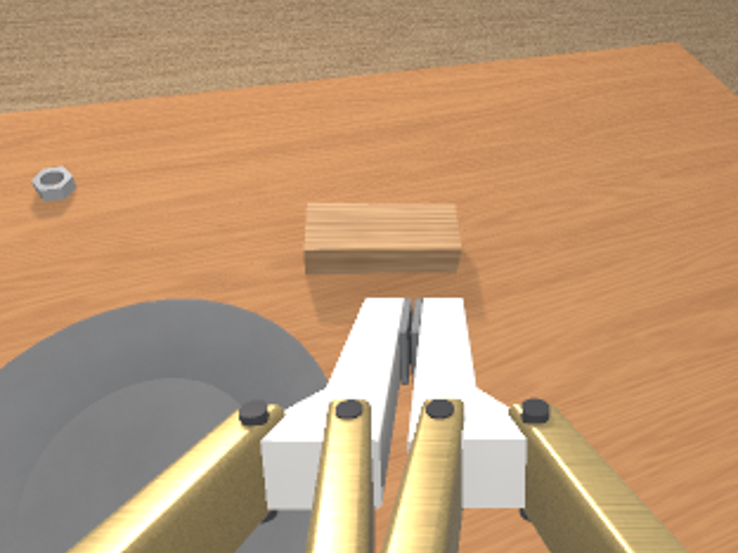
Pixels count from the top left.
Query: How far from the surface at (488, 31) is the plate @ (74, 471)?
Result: 211.9 cm
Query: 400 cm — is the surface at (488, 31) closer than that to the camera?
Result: yes
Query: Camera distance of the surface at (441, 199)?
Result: 42.3 cm
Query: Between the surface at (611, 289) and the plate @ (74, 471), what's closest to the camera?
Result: the plate @ (74, 471)
